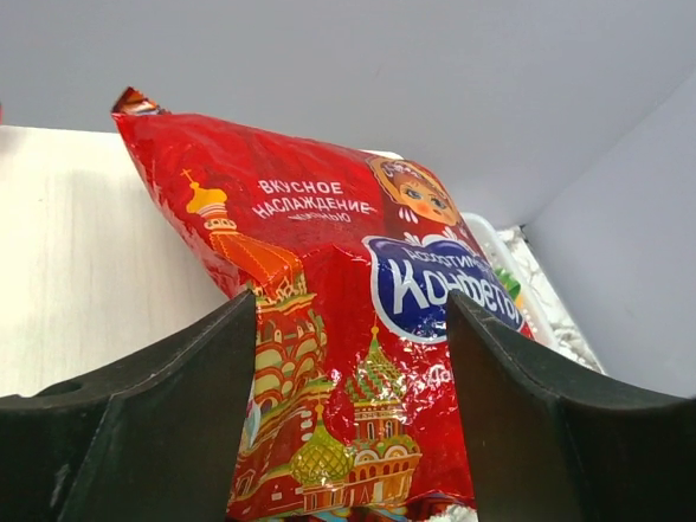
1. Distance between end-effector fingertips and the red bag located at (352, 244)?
1.8 inches.
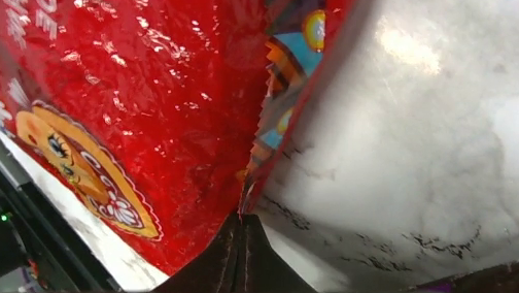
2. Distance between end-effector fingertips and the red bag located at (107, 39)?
3.1 inches.
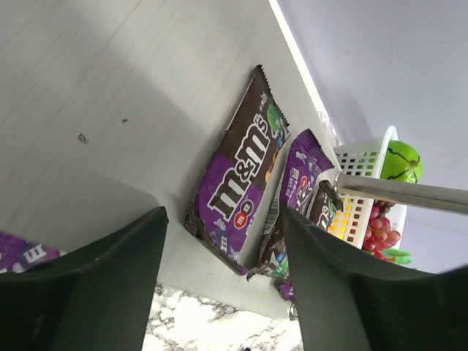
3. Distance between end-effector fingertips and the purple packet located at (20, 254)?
4.4 inches.
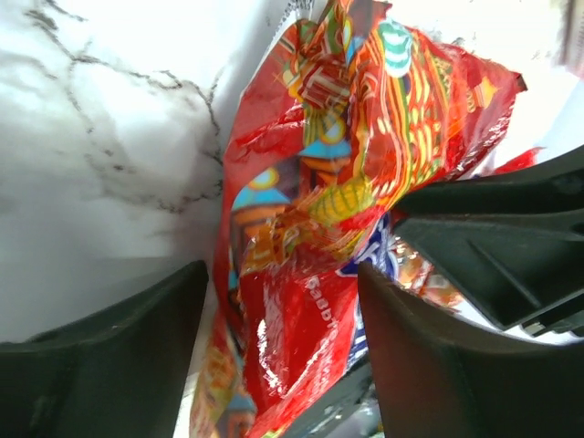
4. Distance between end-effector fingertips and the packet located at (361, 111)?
2.9 inches.
